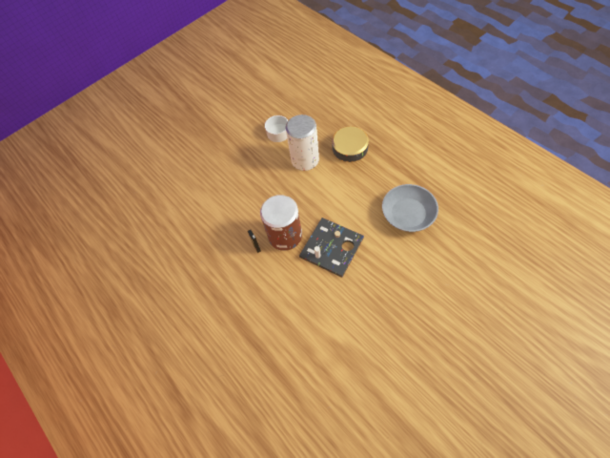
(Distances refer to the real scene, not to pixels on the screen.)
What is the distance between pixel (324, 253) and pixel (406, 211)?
202 mm
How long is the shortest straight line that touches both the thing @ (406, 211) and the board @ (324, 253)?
57 mm
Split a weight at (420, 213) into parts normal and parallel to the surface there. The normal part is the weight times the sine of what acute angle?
88 degrees
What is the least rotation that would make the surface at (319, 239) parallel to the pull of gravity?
90 degrees
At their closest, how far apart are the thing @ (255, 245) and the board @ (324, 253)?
83 mm
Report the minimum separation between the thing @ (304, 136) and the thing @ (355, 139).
35 mm
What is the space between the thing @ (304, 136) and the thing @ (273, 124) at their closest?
48 mm
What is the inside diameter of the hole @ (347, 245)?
26 mm
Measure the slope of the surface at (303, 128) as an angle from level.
0 degrees
